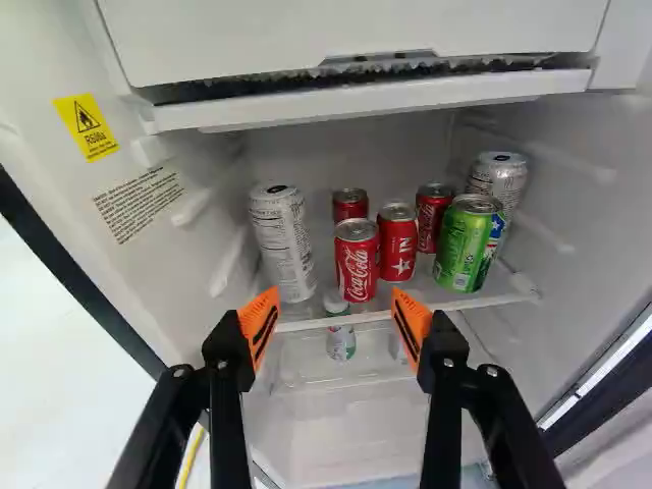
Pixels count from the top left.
Input: distance camera the red cola can at (349, 201)
Measure in cm. Number only.
Output: 36.9
Input: How long is the green can at (474, 219) from one end to the other? Measure in cm. Number only.
Output: 12.3
Input: What distance separates the green can at (474, 219) from the silver-white can at (277, 206)? Measure in cm. Number only.
Output: 21.4
